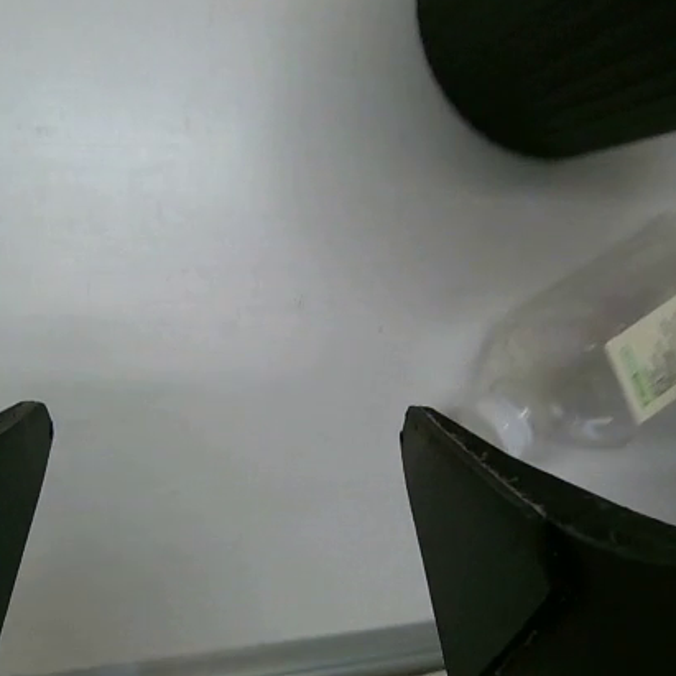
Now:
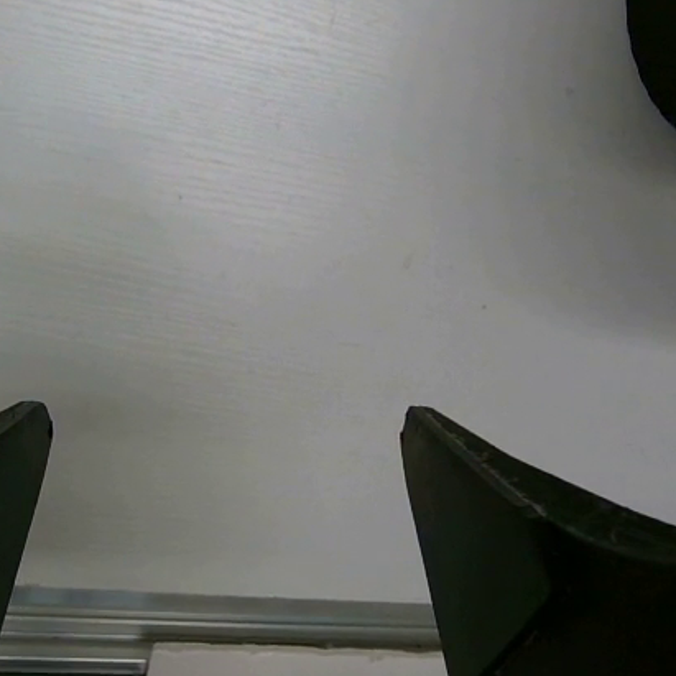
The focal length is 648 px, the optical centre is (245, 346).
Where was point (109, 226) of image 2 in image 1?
[30, 322]
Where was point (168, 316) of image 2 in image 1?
[98, 391]
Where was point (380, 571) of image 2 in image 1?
[356, 598]
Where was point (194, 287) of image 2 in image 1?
[116, 361]
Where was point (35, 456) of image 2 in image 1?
on the gripper
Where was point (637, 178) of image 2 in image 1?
[482, 193]
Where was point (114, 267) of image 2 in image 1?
[41, 357]
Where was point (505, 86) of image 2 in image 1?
[345, 142]
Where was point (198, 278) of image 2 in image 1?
[118, 353]
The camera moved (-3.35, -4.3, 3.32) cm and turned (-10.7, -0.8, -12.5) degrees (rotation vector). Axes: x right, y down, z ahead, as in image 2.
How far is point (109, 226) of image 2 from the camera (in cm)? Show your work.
Match in image 1: (30, 322)
Lens distortion: small
Without the rotation = (30, 322) rotated by (10.7, 0.8, 12.5) degrees = (57, 153)
Disparity in y = 153 - 226 = -73 px
Pixels from centre = 153 - 346 = -193 px
Depth = (focal length * move down - pixels from centre * move ahead) / disparity = (648 * (-4.3) - (-193) * 3.32) / (-73) = (-2786.4 - (-640.76)) / (-73) = -2145.64 / (-73) = 29.4 cm
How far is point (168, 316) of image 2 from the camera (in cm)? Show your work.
Match in image 1: (98, 391)
Lens distortion: small
Without the rotation = (98, 391) rotated by (10.7, 0.8, 12.5) degrees = (113, 238)
Disparity in y = 238 - 316 = -78 px
Pixels from centre = 238 - 346 = -108 px
Depth = (focal length * move down - pixels from centre * move ahead) / disparity = (648 * (-4.3) - (-108) * 3.32) / (-78) = (-2786.4 - (-358.56)) / (-78) = -2427.84 / (-78) = 31.1 cm
